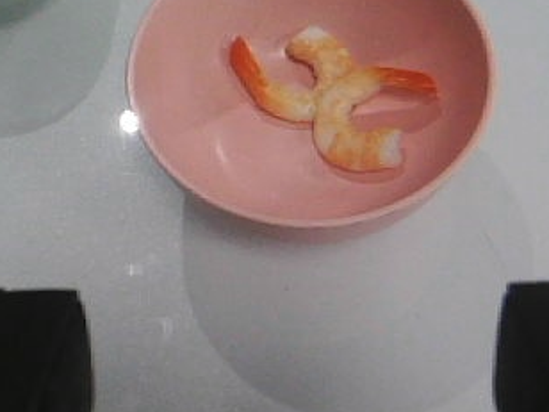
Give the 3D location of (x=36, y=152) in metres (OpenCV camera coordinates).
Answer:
(-0.101, -0.023, 0.374)

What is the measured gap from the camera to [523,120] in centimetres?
37.3

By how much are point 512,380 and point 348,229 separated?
7.56 inches

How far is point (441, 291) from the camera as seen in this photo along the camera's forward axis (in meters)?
0.340

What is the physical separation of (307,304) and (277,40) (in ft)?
0.370

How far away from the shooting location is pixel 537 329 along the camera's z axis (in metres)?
0.103

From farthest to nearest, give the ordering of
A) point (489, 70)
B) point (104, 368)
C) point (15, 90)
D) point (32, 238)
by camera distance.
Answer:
point (15, 90) → point (32, 238) → point (104, 368) → point (489, 70)

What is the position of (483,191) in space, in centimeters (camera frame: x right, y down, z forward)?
(8.5, -0.6, 35.8)

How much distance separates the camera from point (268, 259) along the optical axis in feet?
1.145

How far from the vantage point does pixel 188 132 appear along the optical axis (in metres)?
0.349

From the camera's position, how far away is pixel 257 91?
1.190 ft

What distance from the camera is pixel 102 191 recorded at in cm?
36.5

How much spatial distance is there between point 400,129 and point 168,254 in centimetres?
10.5

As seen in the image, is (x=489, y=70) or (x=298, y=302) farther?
(x=298, y=302)

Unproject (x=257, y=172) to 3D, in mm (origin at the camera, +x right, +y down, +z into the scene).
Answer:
(-7, -14, 355)

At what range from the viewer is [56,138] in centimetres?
37.7

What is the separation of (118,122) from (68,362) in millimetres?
284

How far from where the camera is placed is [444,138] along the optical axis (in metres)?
0.329

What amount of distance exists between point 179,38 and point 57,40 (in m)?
0.086

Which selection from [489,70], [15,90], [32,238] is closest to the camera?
[489,70]

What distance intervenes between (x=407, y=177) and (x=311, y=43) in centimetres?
7.4

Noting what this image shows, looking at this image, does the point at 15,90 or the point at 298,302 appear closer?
the point at 298,302

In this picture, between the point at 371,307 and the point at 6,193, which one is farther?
the point at 6,193
